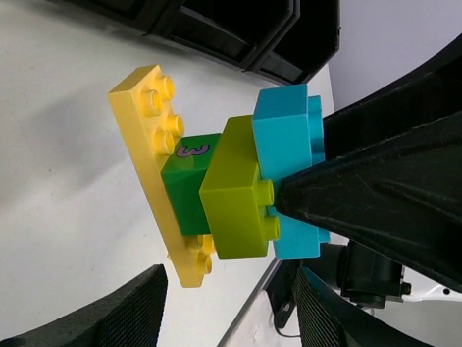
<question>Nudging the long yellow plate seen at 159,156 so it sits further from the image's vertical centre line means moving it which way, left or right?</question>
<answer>left</answer>
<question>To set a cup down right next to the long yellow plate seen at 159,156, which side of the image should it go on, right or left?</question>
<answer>left</answer>
